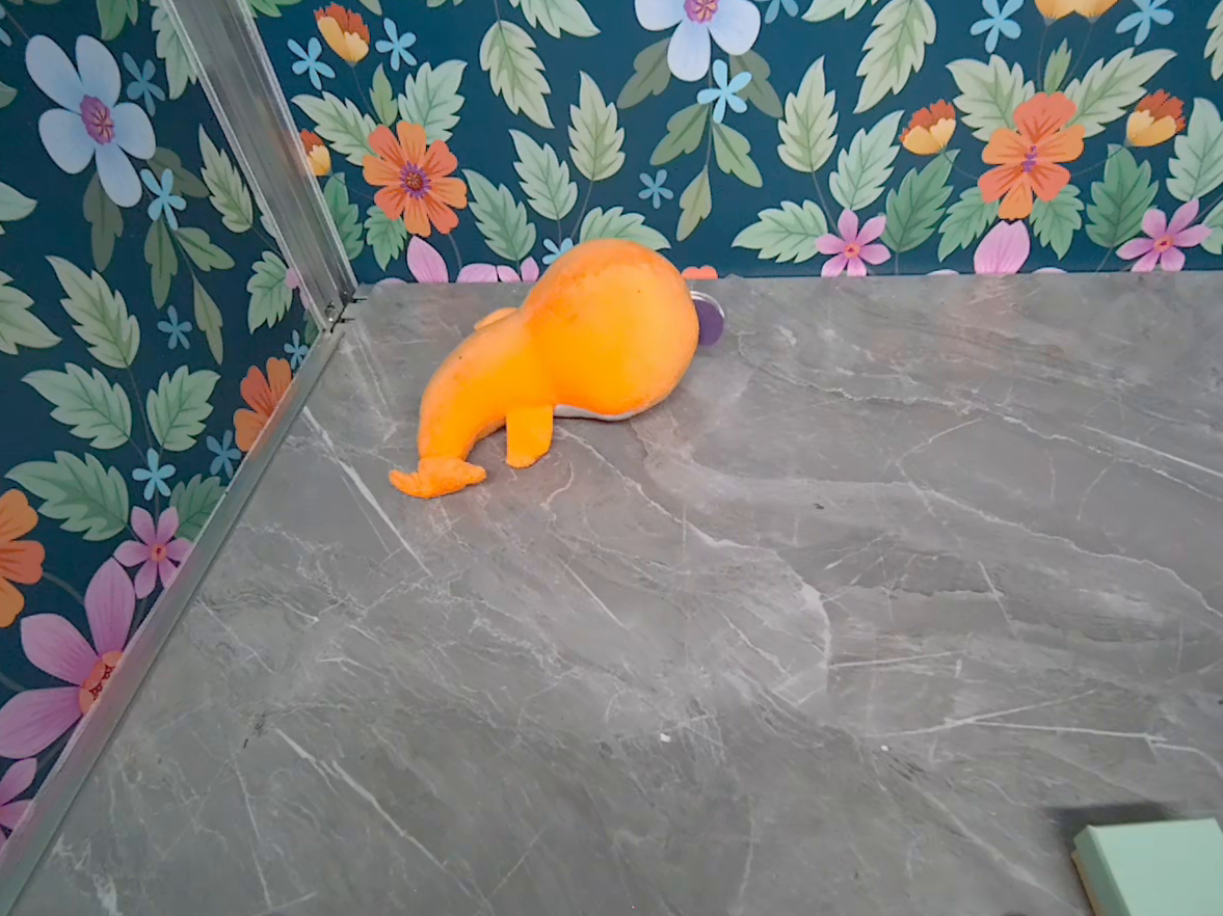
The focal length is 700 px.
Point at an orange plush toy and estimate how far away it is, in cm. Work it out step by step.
Pixel: (588, 352)
Edge pixels: (404, 492), (680, 274)
Size in the image = √((680 - 404)² + (492 - 274)²) = 352 px
True size ≈ 21.9 cm
Depth = focal length · true size / size in the image = 700 · 21.9 / 352 = 43.6 cm
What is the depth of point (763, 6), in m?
0.474
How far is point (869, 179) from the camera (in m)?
0.539
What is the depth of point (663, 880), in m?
0.311
